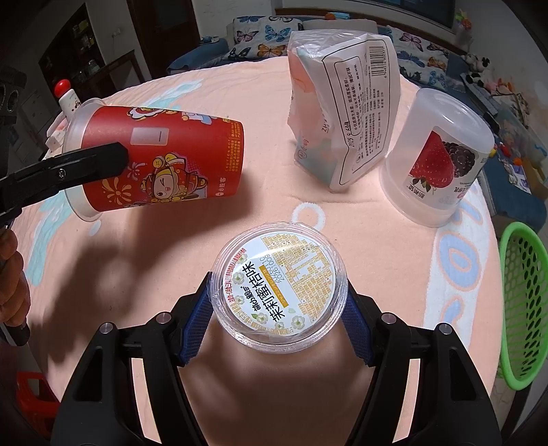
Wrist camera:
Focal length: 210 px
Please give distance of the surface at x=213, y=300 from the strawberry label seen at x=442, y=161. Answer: 159 mm.
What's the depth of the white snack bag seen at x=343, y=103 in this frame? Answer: 103 mm.
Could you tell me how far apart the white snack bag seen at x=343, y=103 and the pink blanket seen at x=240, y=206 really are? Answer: 110 mm.
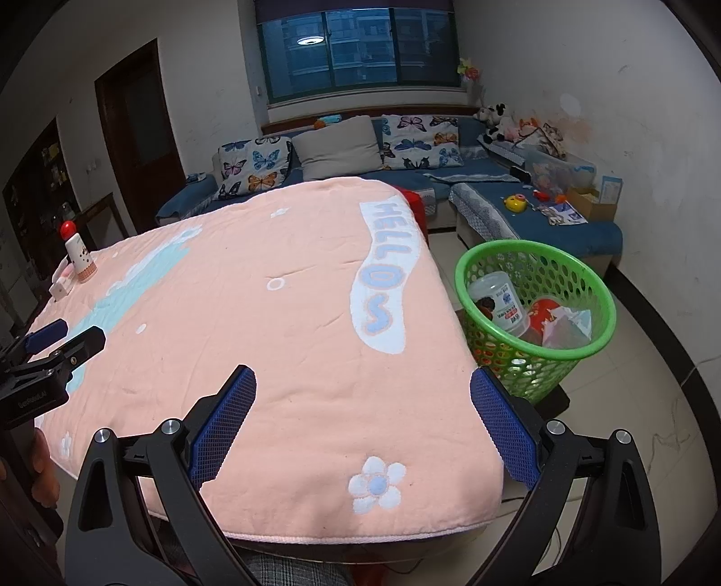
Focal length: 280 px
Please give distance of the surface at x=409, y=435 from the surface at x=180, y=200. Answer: 1843 mm.
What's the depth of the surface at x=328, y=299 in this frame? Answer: 327 mm.
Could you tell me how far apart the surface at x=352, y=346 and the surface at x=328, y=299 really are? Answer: 79 mm.
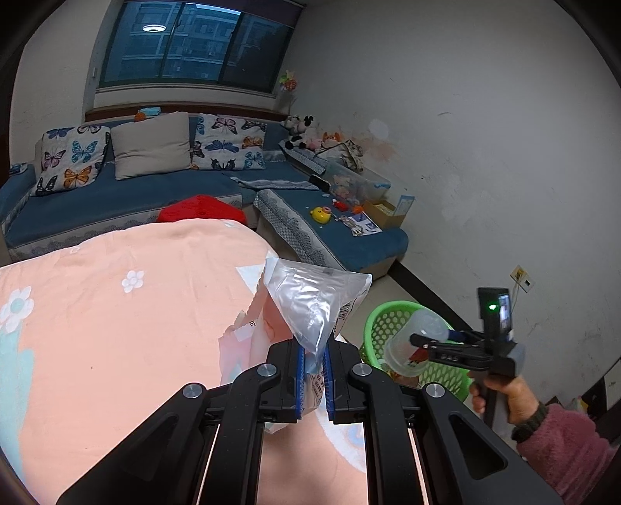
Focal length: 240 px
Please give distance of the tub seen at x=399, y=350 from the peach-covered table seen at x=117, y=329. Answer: 408 mm.
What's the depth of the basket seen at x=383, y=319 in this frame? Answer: 493 mm.
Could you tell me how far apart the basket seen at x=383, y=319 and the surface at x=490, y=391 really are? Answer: 297 mm.
